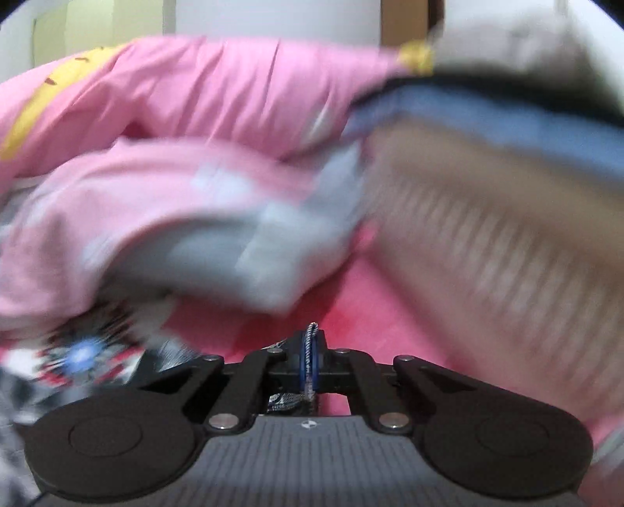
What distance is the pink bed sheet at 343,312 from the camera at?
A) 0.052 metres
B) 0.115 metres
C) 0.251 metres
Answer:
C
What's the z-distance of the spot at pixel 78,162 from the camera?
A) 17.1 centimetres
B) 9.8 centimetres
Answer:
A
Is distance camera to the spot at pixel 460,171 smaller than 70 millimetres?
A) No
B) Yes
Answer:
A
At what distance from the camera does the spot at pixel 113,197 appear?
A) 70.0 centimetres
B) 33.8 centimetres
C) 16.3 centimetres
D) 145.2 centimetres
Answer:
C
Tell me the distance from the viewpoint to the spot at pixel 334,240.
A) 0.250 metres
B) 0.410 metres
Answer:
A
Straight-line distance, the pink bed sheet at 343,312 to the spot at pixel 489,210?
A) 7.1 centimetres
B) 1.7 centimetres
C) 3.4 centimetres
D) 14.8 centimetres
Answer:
D
